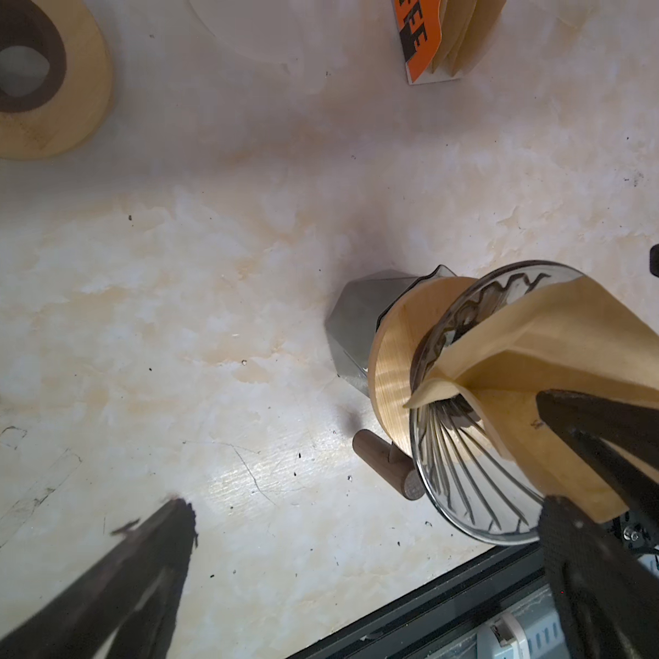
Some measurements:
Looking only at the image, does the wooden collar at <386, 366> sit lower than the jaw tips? no
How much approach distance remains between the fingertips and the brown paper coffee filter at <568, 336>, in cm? 6.1 centimetres
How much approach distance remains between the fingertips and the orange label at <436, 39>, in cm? 25.1 centimetres
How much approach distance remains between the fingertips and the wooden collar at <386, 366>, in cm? 9.7 centimetres
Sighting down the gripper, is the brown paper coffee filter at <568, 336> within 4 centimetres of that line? no
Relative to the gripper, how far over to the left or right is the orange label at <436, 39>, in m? right by 0.055 metres
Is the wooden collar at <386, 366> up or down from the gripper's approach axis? down
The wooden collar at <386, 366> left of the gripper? no
